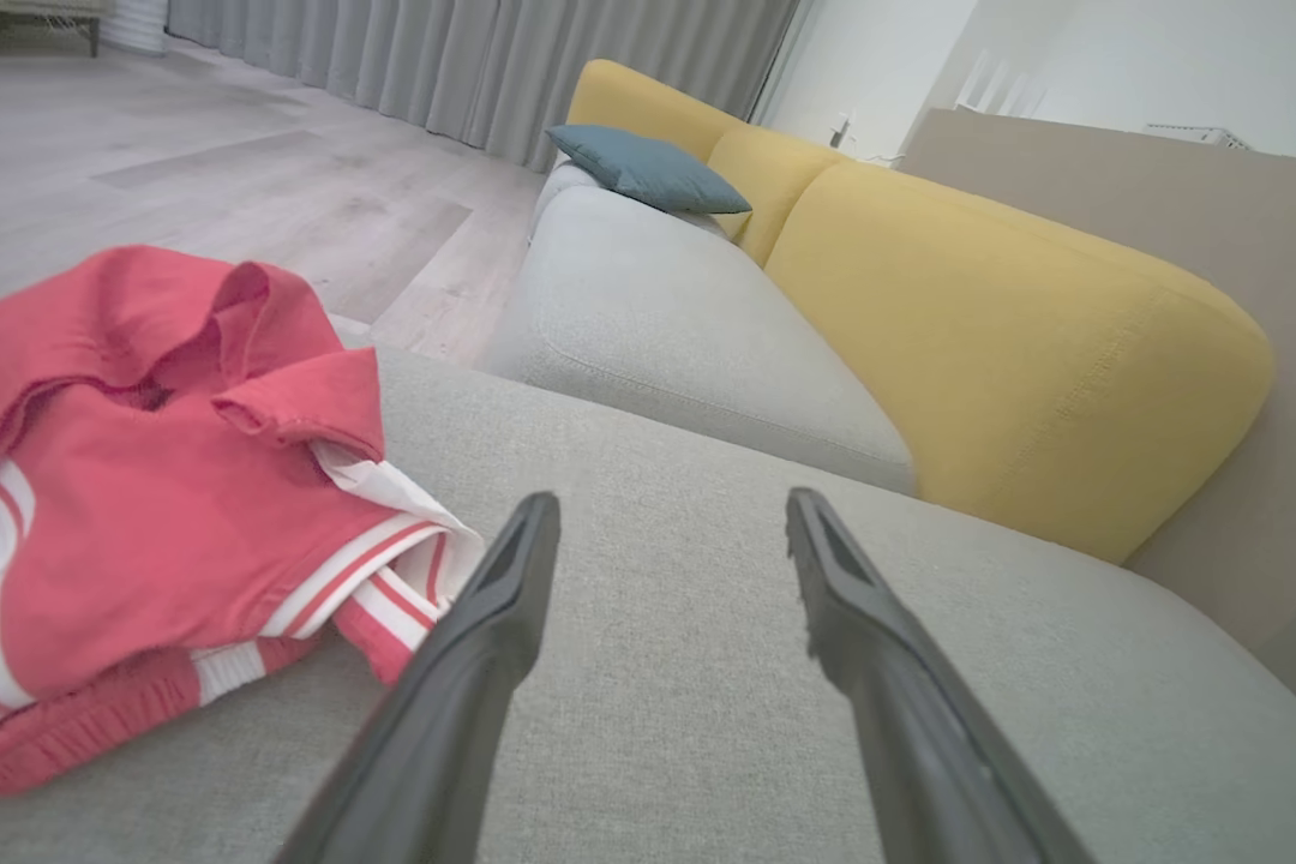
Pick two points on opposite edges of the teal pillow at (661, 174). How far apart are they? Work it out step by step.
Actual size ≈ 64.3 cm
Edges: (549, 129), (748, 209)
Apparent size = √((748 - 549)² + (209 - 129)²) = 214 px
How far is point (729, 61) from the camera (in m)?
3.25
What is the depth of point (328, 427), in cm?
19.8
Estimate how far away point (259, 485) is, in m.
0.19
